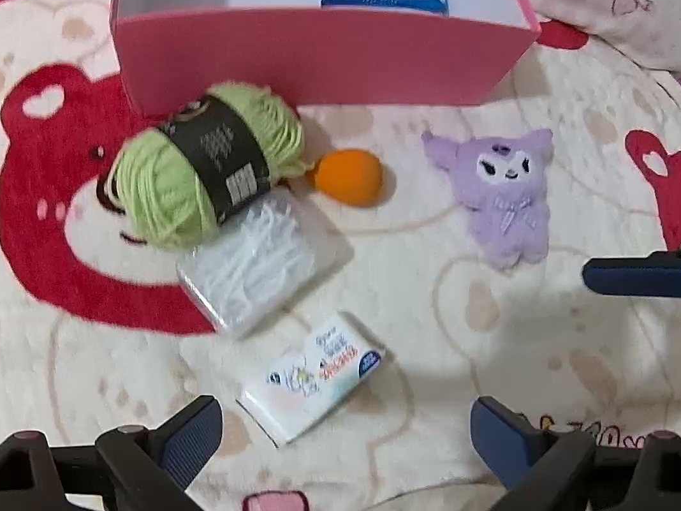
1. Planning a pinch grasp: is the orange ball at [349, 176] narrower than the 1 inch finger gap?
no
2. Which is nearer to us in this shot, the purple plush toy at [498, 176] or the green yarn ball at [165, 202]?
the green yarn ball
